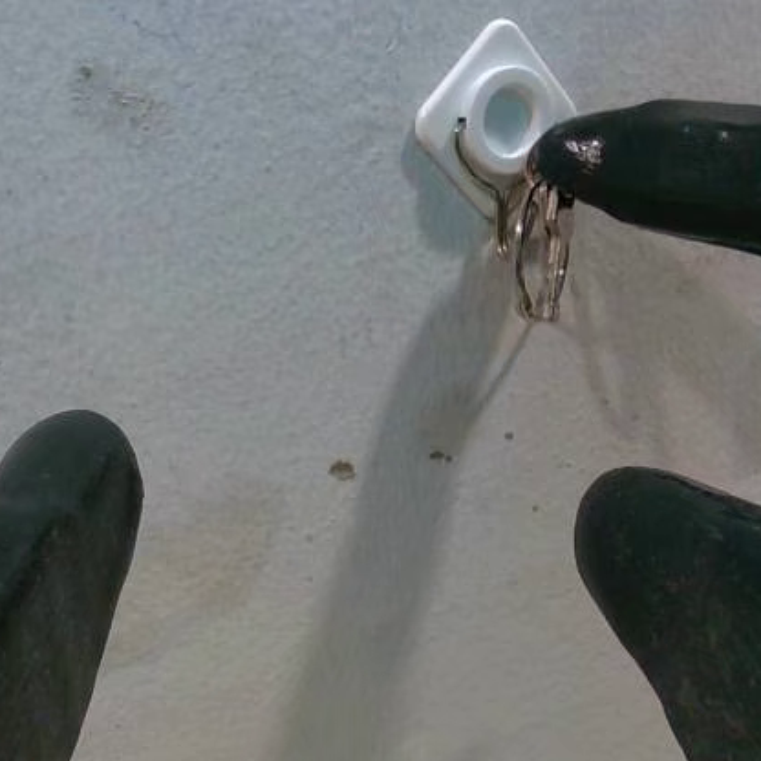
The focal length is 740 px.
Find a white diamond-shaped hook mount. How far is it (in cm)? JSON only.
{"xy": [505, 96], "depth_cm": 20.9}
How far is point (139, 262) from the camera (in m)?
0.20
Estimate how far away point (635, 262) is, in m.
0.24
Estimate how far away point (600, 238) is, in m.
0.24
